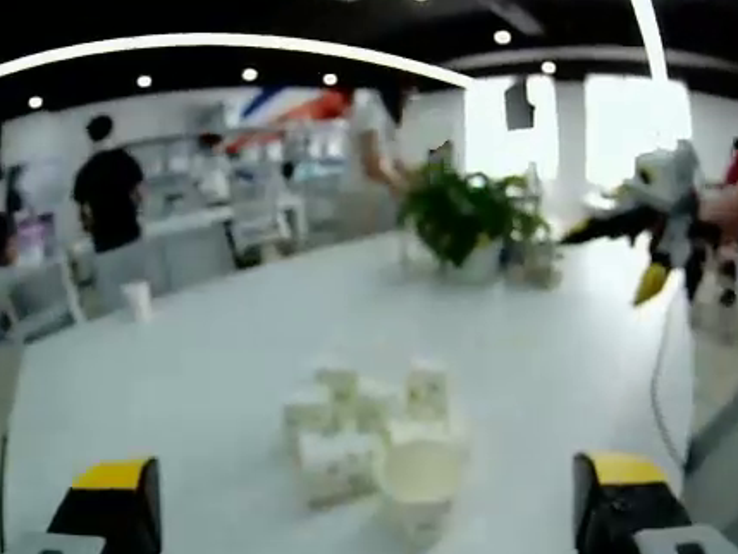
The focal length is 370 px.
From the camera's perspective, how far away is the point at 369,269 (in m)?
1.086

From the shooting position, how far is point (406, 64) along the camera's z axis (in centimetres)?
444.4

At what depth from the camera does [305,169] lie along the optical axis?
14.985 feet

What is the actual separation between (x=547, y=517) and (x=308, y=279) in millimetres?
867

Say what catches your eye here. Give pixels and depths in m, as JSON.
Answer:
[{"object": "green potted plant", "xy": [461, 214], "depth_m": 0.807}, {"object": "round white table", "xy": [200, 398], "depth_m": 0.496}]

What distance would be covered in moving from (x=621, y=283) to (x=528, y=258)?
329 mm

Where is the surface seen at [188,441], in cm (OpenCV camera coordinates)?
(-23.7, 21.2, 40.2)

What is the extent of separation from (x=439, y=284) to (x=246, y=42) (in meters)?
3.375

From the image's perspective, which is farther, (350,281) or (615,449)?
(350,281)

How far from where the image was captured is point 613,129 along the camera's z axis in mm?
3915

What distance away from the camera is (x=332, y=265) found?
1.157 meters

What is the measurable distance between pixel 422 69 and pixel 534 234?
15.783 feet

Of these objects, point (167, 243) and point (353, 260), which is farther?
point (353, 260)

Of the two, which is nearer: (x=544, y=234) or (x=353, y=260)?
(x=544, y=234)

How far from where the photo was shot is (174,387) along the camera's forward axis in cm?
52.1

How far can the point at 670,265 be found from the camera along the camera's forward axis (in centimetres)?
26.9

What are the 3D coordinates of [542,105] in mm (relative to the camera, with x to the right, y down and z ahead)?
(2578, -2580, 4590)

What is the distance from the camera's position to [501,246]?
908mm
